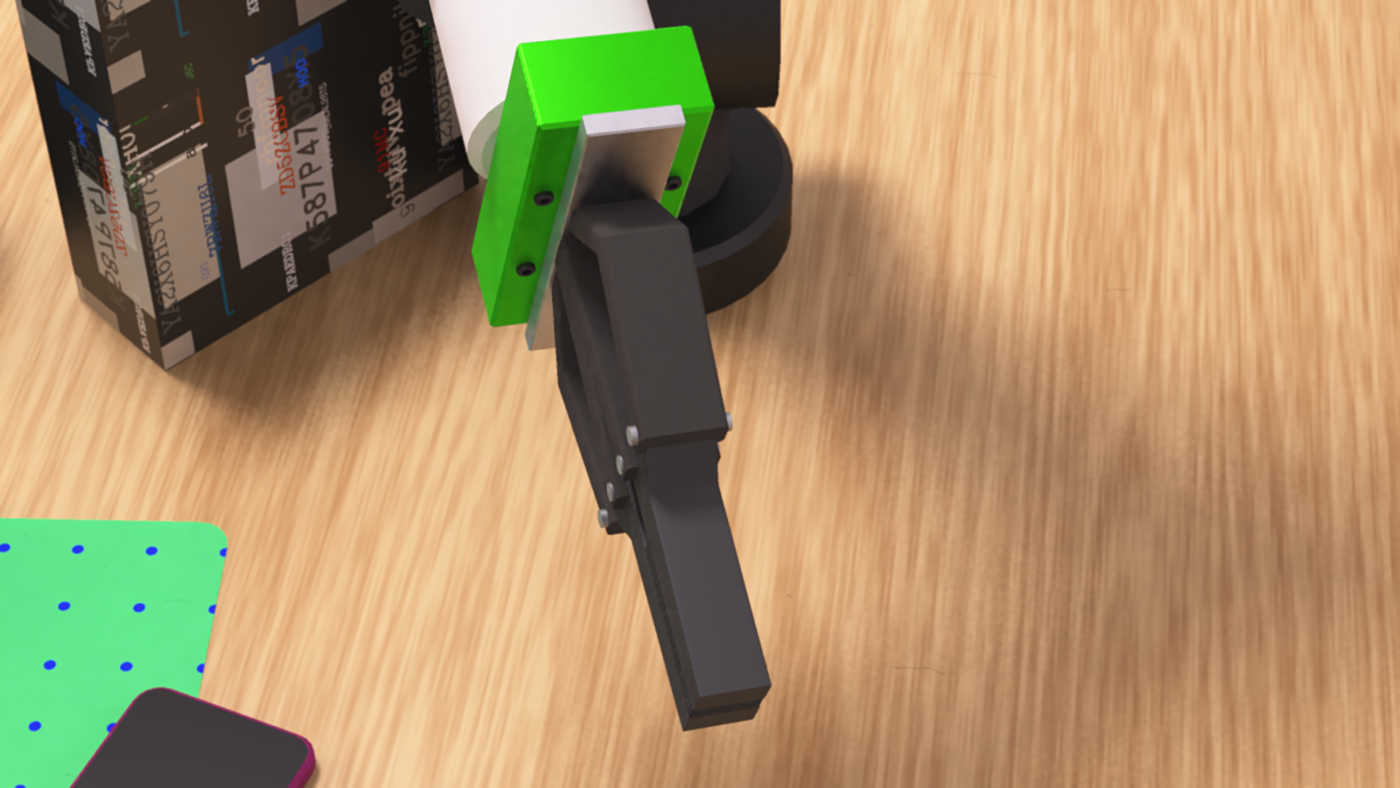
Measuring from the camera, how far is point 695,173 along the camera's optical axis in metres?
1.086

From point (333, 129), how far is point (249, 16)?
0.077 meters

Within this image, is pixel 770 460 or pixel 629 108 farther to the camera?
pixel 770 460

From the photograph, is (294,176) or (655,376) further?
(294,176)

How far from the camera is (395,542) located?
1.023 meters

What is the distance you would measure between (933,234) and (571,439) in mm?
185

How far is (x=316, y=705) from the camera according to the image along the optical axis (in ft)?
3.182

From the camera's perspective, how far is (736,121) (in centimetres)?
113.7

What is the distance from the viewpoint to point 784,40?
1.230 m

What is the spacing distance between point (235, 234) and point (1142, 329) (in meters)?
0.356

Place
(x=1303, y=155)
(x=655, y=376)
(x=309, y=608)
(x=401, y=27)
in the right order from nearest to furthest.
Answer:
(x=655, y=376), (x=309, y=608), (x=401, y=27), (x=1303, y=155)

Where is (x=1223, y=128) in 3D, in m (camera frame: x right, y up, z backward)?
(0.223, 0.113, -1.188)

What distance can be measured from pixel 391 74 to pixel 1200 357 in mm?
335

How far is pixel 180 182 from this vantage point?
40.68 inches

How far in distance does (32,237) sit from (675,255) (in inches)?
21.90

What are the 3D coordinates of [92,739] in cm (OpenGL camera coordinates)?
(-20.9, -11.9, -95.9)

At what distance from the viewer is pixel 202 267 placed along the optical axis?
1067 mm

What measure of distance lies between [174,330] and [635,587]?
0.213 meters

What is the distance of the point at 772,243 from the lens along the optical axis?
43.60 inches

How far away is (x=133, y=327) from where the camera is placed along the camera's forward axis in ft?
3.560

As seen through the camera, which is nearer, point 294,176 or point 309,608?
point 309,608

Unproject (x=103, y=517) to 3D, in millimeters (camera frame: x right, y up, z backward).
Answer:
(-221, -46, -1031)

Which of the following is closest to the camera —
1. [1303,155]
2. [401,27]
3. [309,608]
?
[309,608]
